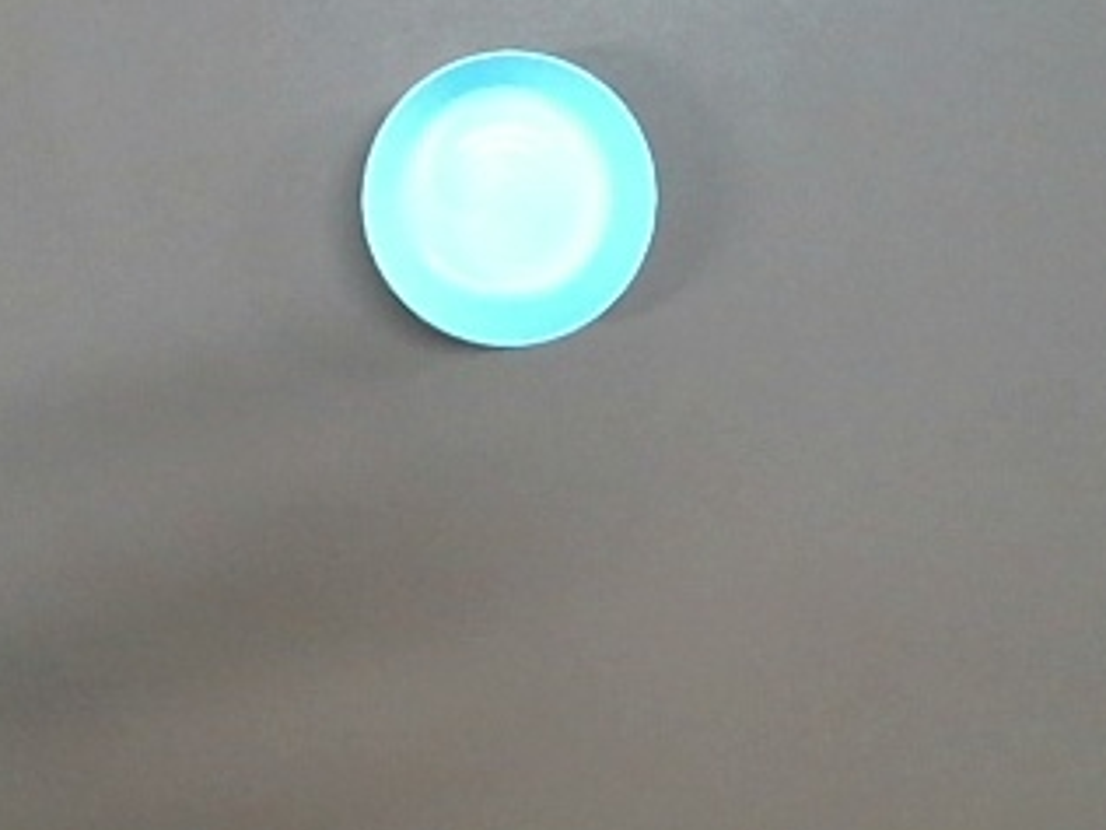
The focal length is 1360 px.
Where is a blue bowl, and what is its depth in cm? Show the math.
Pixel: (512, 169)
Edge pixels: (362, 197), (656, 197)
Size in the image = 656 - 362 = 294 px
Actual size ≈ 12.5 cm
Depth = focal length · actual size / size in the image = 1360 · 12.5 / 294 = 57.8 cm
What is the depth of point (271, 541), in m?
0.63
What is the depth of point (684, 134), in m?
0.59
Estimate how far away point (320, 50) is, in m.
0.59
